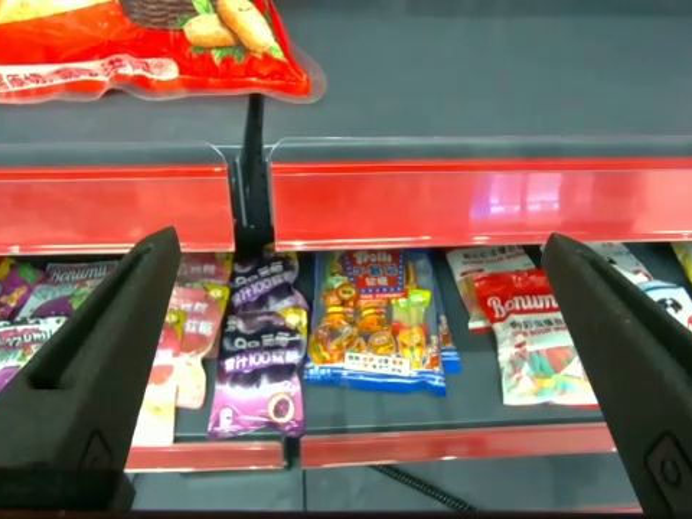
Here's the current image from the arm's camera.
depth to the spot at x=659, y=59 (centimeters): 27
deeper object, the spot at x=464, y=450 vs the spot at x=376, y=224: spot at x=464, y=450
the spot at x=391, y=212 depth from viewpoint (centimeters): 22
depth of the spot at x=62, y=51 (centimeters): 23
